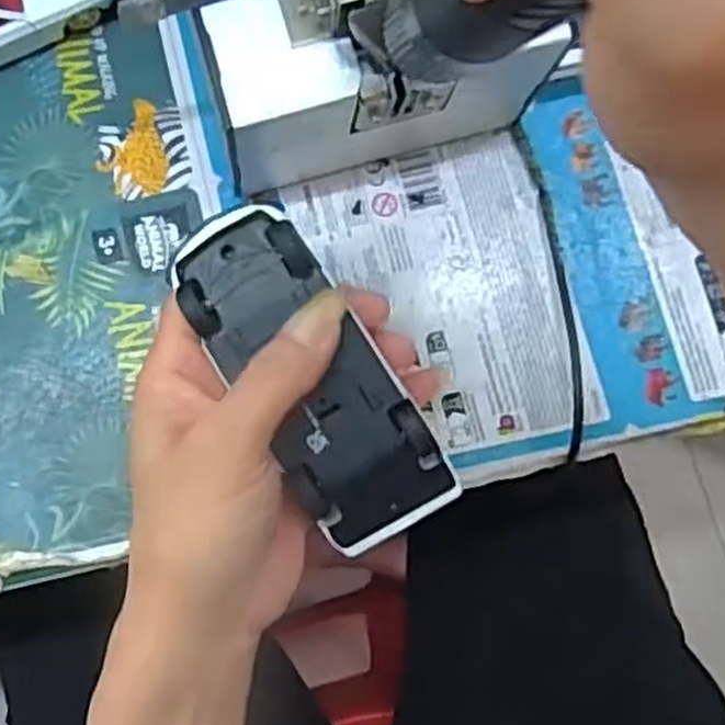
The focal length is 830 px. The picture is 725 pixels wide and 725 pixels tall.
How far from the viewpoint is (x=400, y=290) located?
0.36 metres

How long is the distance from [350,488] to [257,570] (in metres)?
0.04

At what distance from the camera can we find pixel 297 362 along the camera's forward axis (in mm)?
278

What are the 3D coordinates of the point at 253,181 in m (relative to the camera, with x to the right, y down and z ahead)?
(-0.048, -0.080, 0.357)

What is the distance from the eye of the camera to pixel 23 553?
33.1 centimetres

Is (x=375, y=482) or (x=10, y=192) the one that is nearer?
(x=375, y=482)

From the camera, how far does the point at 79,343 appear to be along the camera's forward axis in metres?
0.34

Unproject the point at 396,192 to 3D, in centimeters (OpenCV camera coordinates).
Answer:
(1.3, -7.5, 36.9)

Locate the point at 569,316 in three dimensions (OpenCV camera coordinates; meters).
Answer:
(0.082, -0.020, 0.368)

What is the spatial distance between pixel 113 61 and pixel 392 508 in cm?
23.4

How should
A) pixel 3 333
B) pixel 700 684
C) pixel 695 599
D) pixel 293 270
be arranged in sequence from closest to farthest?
1. pixel 293 270
2. pixel 3 333
3. pixel 700 684
4. pixel 695 599

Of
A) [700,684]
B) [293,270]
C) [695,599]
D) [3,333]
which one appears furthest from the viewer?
[695,599]

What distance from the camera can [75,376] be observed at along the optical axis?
0.34m

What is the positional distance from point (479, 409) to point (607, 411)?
0.05 meters

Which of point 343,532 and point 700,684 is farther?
point 700,684

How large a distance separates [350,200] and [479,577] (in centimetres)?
28.5

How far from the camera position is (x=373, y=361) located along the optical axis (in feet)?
0.98

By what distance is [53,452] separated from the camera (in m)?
0.34

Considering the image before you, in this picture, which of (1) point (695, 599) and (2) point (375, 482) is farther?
(1) point (695, 599)

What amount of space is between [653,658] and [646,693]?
21 millimetres

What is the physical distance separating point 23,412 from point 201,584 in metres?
0.12

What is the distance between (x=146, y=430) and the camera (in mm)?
284

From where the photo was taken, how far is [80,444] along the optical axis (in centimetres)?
33.9
